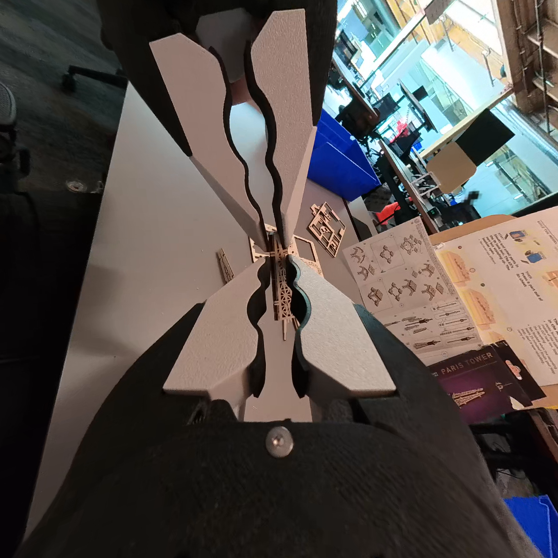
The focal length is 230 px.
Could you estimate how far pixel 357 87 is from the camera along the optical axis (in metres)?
2.947

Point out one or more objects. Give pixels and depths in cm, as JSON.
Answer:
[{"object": "thin pin", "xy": [284, 332], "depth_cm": 31.1}, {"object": "purple kit box", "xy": [471, 383], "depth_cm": 37.8}, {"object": "loose strip", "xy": [225, 265], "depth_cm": 30.0}]

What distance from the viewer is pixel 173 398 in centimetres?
6.2

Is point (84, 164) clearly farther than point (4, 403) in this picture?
Yes

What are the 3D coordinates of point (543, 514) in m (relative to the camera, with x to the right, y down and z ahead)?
(0.411, 0.366, 0.363)

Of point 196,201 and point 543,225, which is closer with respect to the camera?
point 196,201

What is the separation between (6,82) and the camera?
0.953 metres

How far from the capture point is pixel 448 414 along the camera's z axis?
0.058 metres

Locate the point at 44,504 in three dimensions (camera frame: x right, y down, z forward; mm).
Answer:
(-138, 133, 138)

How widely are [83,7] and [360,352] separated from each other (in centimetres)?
256.4

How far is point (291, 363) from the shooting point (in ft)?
1.005

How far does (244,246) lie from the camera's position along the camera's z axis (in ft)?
1.150

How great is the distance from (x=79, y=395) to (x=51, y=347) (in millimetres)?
64

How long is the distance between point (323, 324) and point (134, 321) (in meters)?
0.195

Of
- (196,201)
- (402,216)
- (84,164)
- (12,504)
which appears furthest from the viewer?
(402,216)

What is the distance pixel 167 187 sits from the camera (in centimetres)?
30.7

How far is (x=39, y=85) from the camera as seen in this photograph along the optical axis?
40.86 inches

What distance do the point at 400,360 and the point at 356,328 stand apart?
1.6cm
